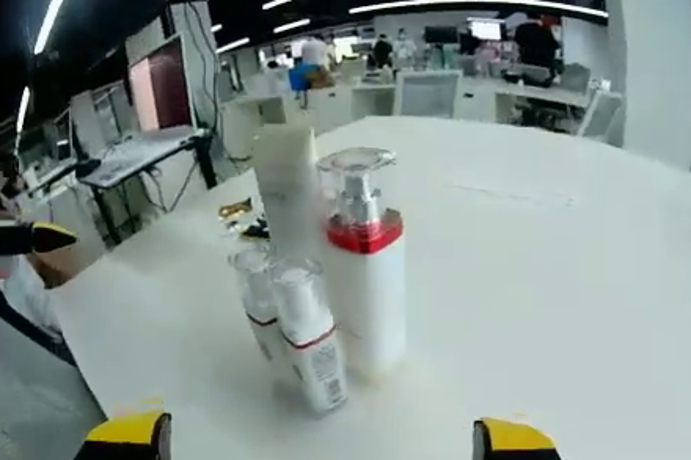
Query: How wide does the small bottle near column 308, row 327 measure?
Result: 2.9 cm wide.
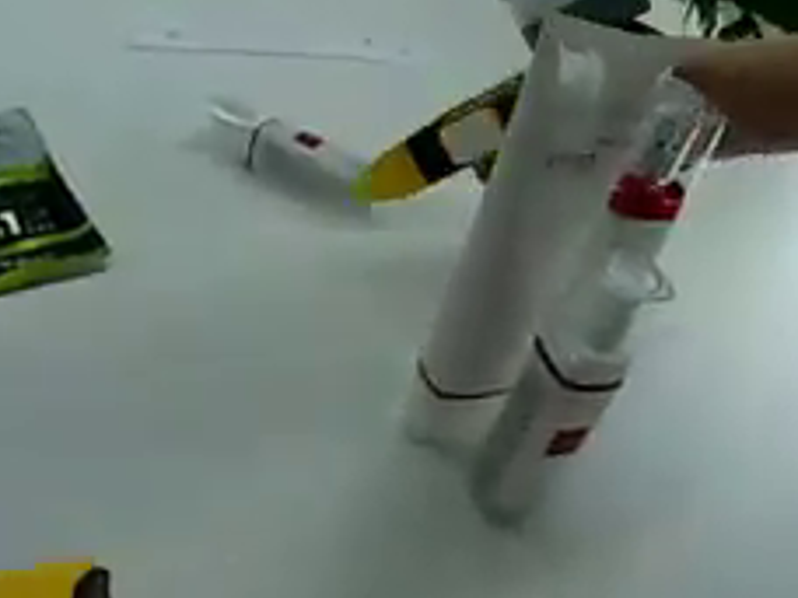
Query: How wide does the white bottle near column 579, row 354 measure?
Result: 3.1 cm wide.
